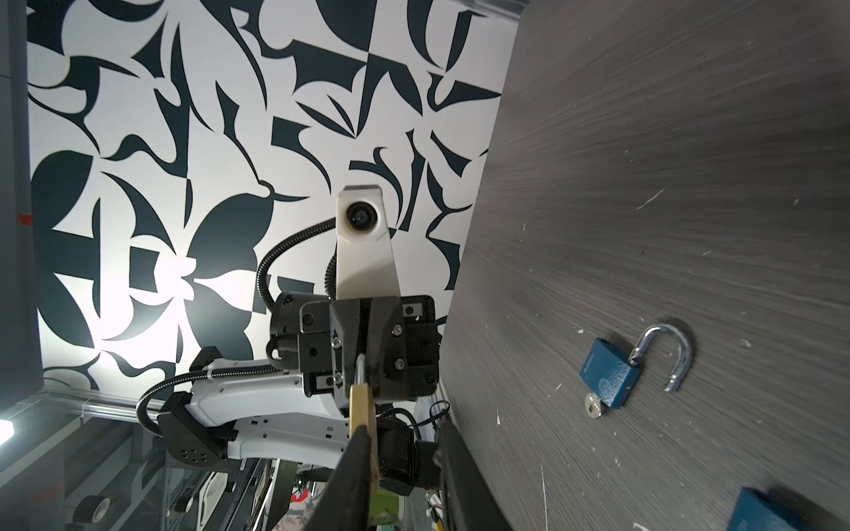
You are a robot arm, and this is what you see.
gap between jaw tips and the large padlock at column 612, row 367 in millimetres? 200 mm.
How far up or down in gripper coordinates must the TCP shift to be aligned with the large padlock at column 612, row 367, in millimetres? Down by 73 mm.
